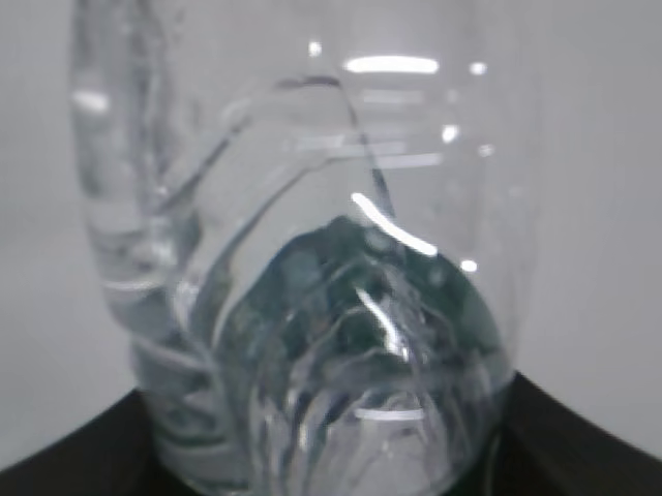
Prompt: distance camera pixel (x=84, y=440)
A rough figure will do.
Response: 7 cm

Prompt: Estimate the camera's range to pixel (x=30, y=272). A rough figure will do.
Response: 23 cm

Prompt: Judging from the image, how far is pixel (x=102, y=212) from pixel (x=40, y=237)? A rough figure will do.
Response: 4 cm

Prompt: Pixel (x=31, y=339) is how far from the camera? A rough figure will do.
Response: 23 cm

Prompt: At what distance from the camera does pixel (x=40, y=237) appear? A rough figure will do.
Response: 24 cm

